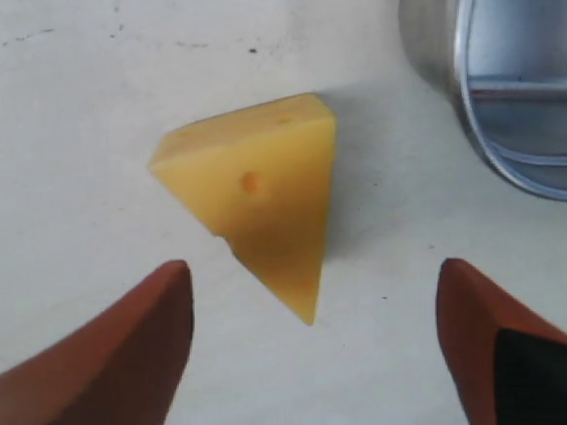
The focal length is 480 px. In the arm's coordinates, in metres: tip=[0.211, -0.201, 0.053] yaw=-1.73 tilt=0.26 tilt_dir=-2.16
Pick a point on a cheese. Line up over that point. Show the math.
Cheese: at (258, 186)
Where the gripper would land: (297, 246)
Error right in the picture ≈ -0.010 m
Error up in the picture ≈ 0.021 m
Picture right, in the arm's axes = (cos(yaw), sin(yaw)) = (cos(-1.73), sin(-1.73)) = (-0.159, -0.987)
Picture up, in the arm's axes = (-sin(yaw), cos(yaw)) = (0.987, -0.159)
Move = error right × picture right + error up × picture up = -0.010 × (-0.159, -0.987) + 0.021 × (0.987, -0.159) = (0.022, 0.007) m
New position = tip + move = (0.211, -0.201) + (0.022, 0.007) = (0.233, -0.194) m
Distance to move = √(0.022² + 0.007²) = 0.023 m
Already lined up (within 0.02 m)? 0.023 ≥ 0.02, so no
